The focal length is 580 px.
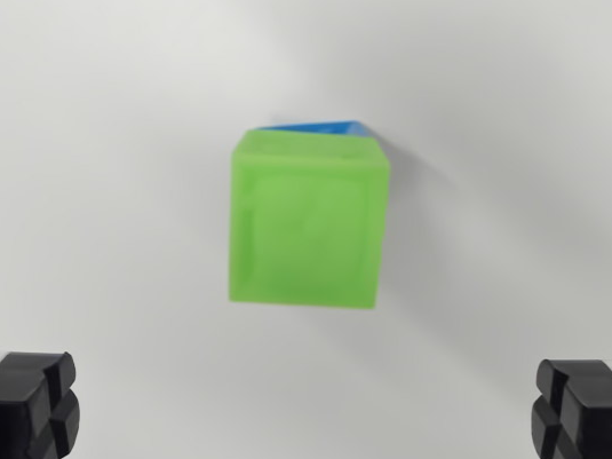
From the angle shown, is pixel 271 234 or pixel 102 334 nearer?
pixel 271 234

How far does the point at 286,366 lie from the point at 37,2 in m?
0.228

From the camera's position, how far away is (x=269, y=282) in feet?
0.671

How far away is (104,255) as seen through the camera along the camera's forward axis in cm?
31.8

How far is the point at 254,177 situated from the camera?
0.194m

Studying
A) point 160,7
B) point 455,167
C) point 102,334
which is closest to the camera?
point 160,7

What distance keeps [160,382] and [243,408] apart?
0.050 meters

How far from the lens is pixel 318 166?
19.4cm

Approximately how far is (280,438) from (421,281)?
129 millimetres

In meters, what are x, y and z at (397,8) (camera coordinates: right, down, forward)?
(0.044, -0.107, 0.278)

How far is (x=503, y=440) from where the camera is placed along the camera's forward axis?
0.348m

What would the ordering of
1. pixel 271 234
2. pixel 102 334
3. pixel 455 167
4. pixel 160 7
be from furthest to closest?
1. pixel 102 334
2. pixel 455 167
3. pixel 160 7
4. pixel 271 234

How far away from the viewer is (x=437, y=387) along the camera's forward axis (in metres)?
0.339

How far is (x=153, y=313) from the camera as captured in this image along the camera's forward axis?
1.076 ft

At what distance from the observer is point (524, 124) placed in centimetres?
29.3

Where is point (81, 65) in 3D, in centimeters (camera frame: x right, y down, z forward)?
(-11.1, -8.1, 28.9)

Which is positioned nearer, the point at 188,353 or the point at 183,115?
the point at 183,115

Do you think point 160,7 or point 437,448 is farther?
point 437,448

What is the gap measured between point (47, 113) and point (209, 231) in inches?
3.94

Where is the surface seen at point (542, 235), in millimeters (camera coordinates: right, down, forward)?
(127, 3, 310)

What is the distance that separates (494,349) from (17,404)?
288 mm

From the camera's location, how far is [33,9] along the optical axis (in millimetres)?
281

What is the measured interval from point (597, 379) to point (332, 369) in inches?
9.72
